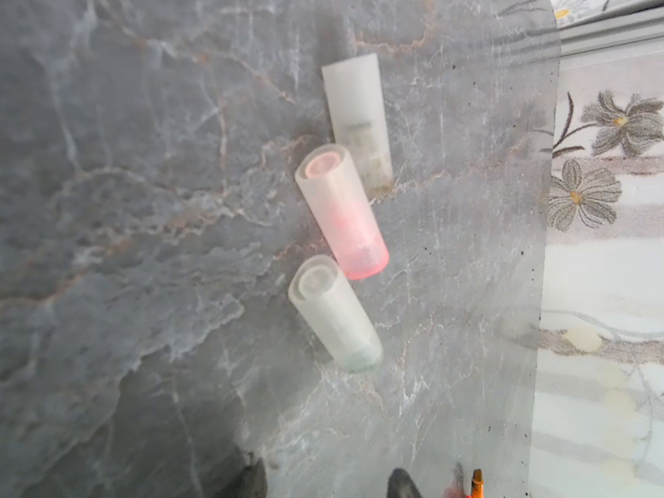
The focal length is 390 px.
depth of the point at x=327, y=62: 11 cm
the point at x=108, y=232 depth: 6 cm
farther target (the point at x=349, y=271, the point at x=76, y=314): the point at x=349, y=271
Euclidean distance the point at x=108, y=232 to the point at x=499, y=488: 44 cm
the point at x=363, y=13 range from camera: 13 cm
